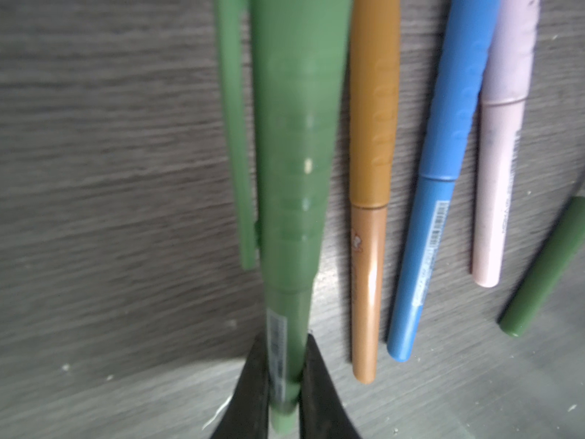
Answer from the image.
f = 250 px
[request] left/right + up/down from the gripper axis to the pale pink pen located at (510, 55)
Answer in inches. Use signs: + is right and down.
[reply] (3.1, -3.7)
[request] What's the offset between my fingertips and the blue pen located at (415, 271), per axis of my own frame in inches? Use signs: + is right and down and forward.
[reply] (2.2, -0.9, 0.7)
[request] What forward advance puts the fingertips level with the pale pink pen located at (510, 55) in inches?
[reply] 1.4
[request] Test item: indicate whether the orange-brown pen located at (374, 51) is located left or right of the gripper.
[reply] right
